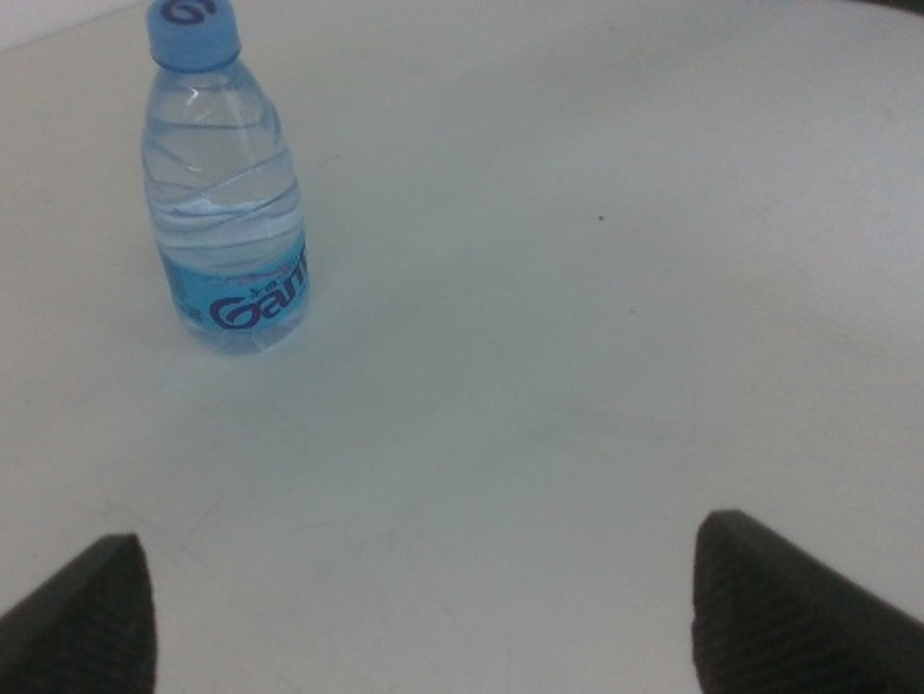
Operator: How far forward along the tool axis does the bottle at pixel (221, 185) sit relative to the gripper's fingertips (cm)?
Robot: Measured along the approach axis, the fingertips are short of the bottle at pixel (221, 185) by 24.3 centimetres.
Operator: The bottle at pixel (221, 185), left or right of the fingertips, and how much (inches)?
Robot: I need to move sideways to line up with the bottle at pixel (221, 185), and the move is 2.9 inches to the left.
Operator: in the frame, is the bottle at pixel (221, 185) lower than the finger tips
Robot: No.
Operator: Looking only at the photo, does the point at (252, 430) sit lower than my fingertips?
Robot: No.
